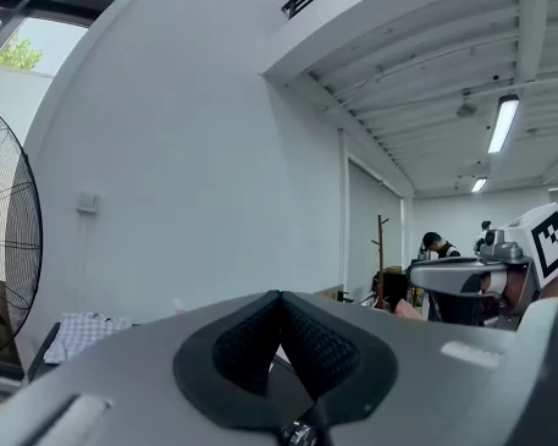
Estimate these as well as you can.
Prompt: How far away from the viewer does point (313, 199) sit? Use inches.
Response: 58.3 inches.

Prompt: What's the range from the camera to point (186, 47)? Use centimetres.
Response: 72.8 centimetres.

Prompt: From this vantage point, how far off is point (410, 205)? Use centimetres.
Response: 401.0 centimetres.

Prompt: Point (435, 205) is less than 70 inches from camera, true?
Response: No.

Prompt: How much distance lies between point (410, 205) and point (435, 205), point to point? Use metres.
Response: 0.594 metres.

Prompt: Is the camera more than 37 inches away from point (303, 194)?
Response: Yes.

